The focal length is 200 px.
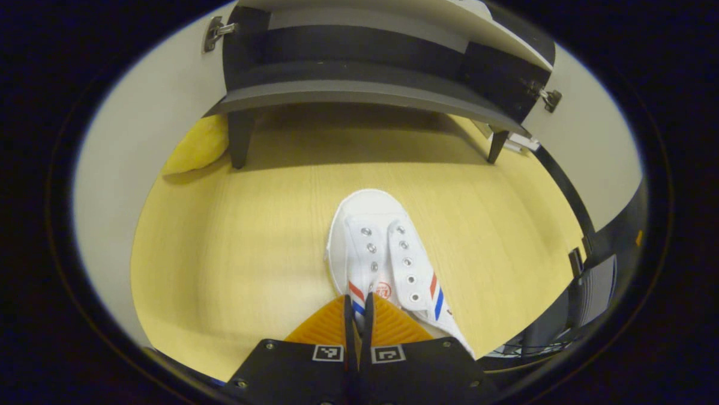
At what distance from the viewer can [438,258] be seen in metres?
0.196

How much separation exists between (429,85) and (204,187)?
0.367m

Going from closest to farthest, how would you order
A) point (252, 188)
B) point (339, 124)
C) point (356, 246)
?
point (356, 246) → point (252, 188) → point (339, 124)

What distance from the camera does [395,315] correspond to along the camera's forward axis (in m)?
0.100

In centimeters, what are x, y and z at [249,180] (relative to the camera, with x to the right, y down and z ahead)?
(-14.8, -3.4, 22.7)

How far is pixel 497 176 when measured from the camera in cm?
30.4

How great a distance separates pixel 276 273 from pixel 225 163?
0.205 meters

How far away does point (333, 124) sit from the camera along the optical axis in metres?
0.322

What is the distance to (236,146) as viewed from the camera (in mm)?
200

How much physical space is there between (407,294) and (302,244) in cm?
11.6

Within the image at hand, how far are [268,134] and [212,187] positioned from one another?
0.142 meters

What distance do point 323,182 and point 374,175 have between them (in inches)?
2.75

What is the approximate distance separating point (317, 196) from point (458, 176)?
22.2 cm

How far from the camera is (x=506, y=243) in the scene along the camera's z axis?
0.217 m

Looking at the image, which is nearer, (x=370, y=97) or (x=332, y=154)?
(x=370, y=97)

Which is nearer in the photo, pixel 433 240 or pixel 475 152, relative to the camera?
pixel 433 240

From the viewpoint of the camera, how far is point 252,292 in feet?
0.481

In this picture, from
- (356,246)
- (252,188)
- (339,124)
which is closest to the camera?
(356,246)

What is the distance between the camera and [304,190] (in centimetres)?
22.9

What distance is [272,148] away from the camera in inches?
10.52

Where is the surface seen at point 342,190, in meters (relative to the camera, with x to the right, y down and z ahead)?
(-0.021, -0.016, 0.235)

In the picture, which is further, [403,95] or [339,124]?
[339,124]

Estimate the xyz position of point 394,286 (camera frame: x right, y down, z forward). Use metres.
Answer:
(0.028, 0.075, 0.135)
